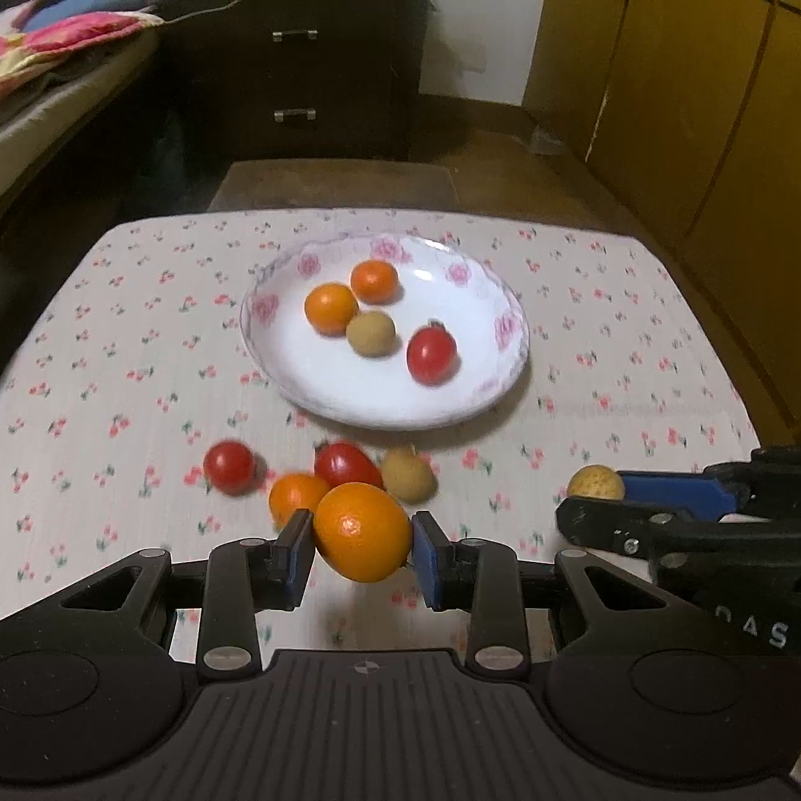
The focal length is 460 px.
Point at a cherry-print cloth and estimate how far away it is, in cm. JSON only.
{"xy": [132, 374], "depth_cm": 28.9}
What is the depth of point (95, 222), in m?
0.522
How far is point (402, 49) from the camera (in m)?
0.771
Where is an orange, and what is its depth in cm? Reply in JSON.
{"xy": [361, 529], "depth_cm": 13.9}
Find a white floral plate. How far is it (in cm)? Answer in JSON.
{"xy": [317, 371], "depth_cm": 29.4}
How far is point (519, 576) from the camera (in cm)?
9.0
